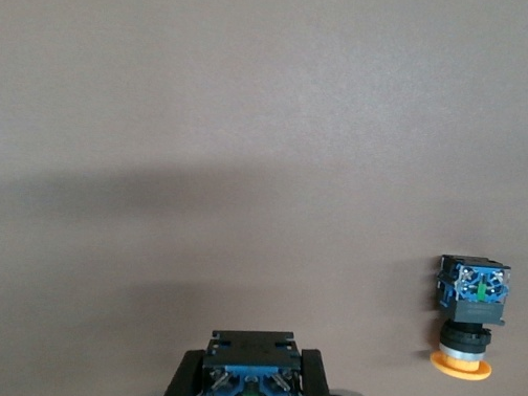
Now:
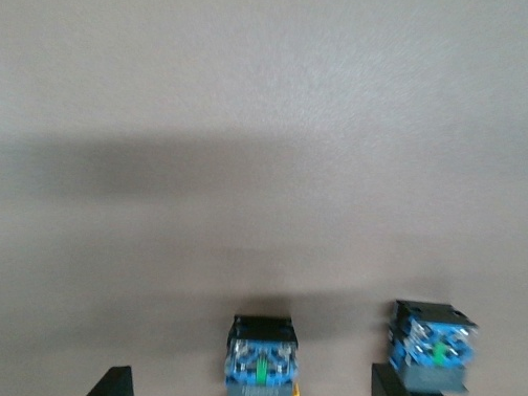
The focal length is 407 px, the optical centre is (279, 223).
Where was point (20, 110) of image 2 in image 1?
[154, 112]
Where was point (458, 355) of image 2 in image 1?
[495, 292]
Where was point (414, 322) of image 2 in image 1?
[461, 267]
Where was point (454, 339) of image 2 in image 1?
[492, 279]
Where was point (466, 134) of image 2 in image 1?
[493, 120]
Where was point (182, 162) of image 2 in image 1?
[276, 148]
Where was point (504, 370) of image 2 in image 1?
out of view
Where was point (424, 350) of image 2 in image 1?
[469, 289]
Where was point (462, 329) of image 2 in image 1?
[498, 271]
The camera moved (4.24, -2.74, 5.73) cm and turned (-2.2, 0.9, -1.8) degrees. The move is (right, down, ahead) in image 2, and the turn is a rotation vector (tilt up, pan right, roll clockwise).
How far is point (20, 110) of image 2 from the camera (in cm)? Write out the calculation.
Same point in image 1: (154, 112)
Lens distortion: small
With the camera's turn undone = (154, 112) rotated by (2.2, -0.9, 1.8) degrees = (149, 90)
Shift in x = 149 - 20 = 129 px
Pixels from centre = 149 - 279 = -130 px
Depth = (focal length * move right - pixels from centre * move ahead) / shift = (407 * 4.24 - (-130) * 5.73) / 129 = (1725.68 - (-744.9)) / 129 = 2470.58 / 129 = 19.2 cm
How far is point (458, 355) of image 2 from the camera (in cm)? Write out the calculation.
Same point in image 1: (495, 292)
Lens distortion: small
With the camera's turn undone = (495, 292) rotated by (2.2, -0.9, 1.8) degrees = (484, 282)
Shift in y = 282 - 355 = -73 px
Pixels from centre = 282 - 223 = 59 px
Depth = (focal length * move down - pixels from centre * move ahead) / shift = (407 * (-2.74) - 59 * 5.73) / (-73) = (-1115.18 - 338.07) / (-73) = -1453.25 / (-73) = 19.9 cm
